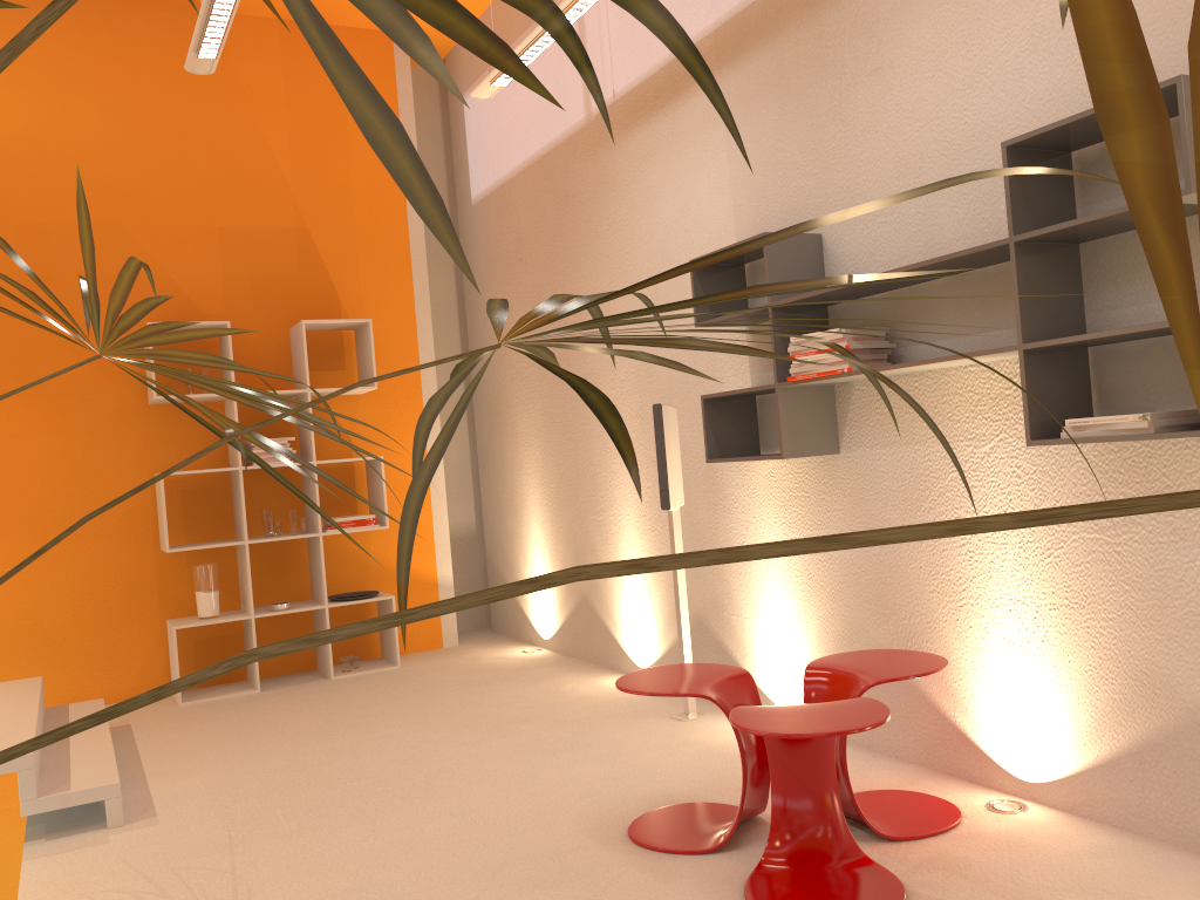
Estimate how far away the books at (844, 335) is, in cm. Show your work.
Opposite edges: (792, 337), (886, 336)
Real span ~ 31.1 cm
Apparent span = sqrt((886 - 792)**2 + (337 - 336)**2) = 94 px
Focal length ~ 1040 px
Depth = focal length * real span / apparent span = 1040 * 31.1 / 94 = 344.1 cm
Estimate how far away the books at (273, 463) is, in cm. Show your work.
Opposite edges: (246, 465), (294, 462)
Real span ~ 26.7 cm
Apparent span = sqrt((294 - 246)**2 + (465 - 462)**2) = 48 px
Depth = focal length * real span / apparent span = 1040 * 26.7 / 48 = 578.5 cm
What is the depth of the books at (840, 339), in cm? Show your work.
Opposite edges: (789, 343), (885, 336)
Real span ~ 31.9 cm
Apparent span = sqrt((885 - 789)**2 + (343 - 336)**2) = 96 px
Depth = focal length * real span / apparent span = 1040 * 31.9 / 96 = 345.6 cm
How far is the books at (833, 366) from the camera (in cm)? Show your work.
Opposite edges: (790, 367), (888, 363)
Real span ~ 32.5 cm
Apparent span = sqrt((888 - 790)**2 + (367 - 363)**2) = 98 px
Depth = focal length * real span / apparent span = 1040 * 32.5 / 98 = 344.9 cm
